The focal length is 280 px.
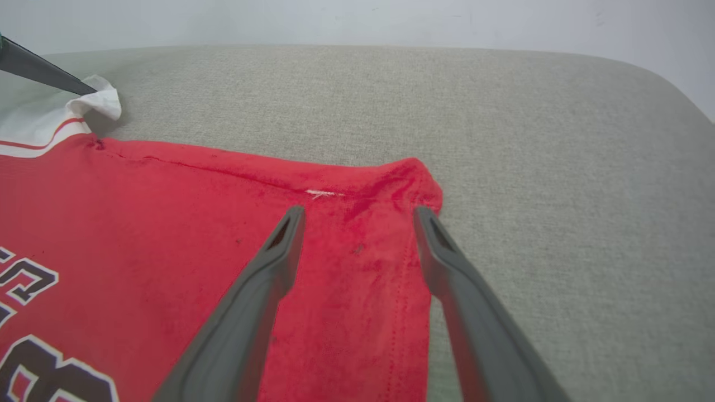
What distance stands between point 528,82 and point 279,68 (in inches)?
10.11

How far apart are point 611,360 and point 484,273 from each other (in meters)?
0.070

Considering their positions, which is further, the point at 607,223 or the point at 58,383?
the point at 607,223

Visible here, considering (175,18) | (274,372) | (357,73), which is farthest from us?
(175,18)

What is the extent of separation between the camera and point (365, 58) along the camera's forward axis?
304 millimetres

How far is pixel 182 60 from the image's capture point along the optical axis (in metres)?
0.340

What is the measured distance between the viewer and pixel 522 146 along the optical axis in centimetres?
20.8

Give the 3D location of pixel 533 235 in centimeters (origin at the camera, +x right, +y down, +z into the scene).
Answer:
(10.8, 2.3, 16.5)

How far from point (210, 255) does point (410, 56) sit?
0.915ft

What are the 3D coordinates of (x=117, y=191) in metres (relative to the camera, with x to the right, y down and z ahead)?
(-0.177, -0.005, 0.199)

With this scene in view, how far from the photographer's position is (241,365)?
5.8 centimetres

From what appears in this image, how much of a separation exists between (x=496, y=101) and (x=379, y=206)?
6.29 inches

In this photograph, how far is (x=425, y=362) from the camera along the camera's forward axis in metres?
0.130

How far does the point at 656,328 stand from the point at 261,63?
390 mm

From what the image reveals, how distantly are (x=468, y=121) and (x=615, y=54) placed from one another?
477mm

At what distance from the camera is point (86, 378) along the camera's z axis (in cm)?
13.2

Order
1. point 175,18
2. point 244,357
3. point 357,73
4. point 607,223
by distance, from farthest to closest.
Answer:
point 175,18, point 357,73, point 607,223, point 244,357

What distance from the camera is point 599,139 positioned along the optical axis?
21.1cm

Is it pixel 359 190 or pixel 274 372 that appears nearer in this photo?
pixel 274 372

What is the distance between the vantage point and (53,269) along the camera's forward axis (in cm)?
16.5

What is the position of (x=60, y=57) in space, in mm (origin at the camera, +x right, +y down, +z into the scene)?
(-472, -224, 409)

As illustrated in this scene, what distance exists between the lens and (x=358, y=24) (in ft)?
1.628

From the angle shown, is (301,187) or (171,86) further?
(171,86)
